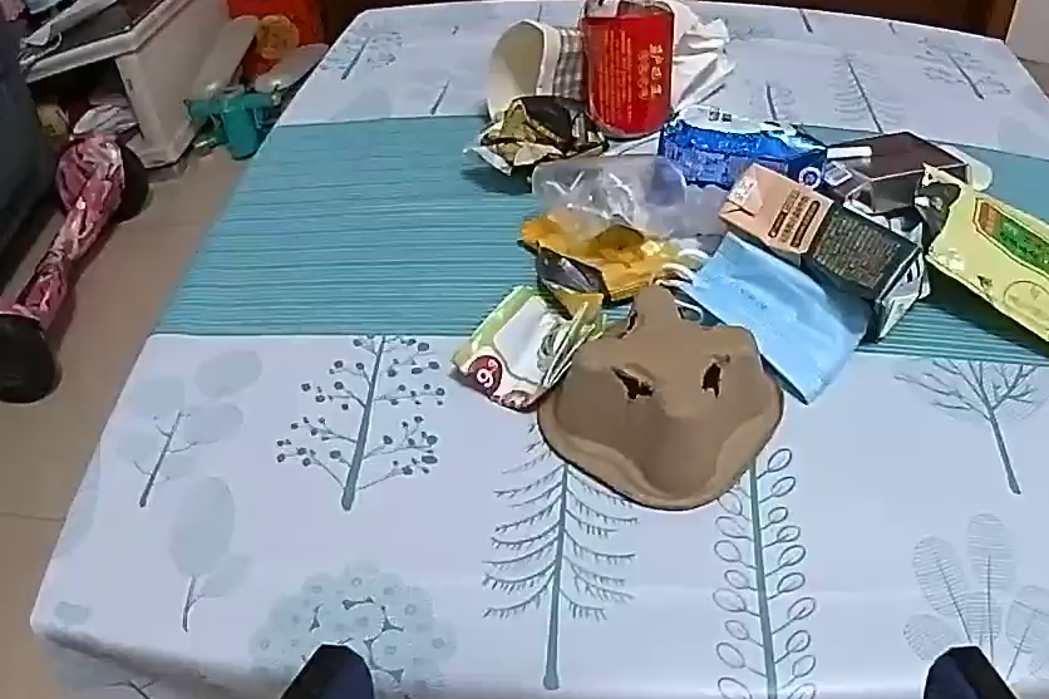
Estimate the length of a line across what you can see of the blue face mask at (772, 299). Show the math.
True span ≈ 8.6 cm
Opposite edges: (715, 252), (845, 359)
Span in pixels = √((845 - 715)² + (359 - 252)²) = 168 px
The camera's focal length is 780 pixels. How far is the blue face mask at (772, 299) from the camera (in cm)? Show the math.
Depth = focal length × true span / span in pixels = 780 × 8.6 / 168 = 39.9 cm
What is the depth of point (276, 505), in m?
0.33
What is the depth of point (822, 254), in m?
0.37
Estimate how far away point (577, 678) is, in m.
0.29
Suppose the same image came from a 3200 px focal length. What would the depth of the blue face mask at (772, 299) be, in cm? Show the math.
Depth = focal length × true span / span in pixels = 3200 × 8.6 / 168 = 163.8 cm
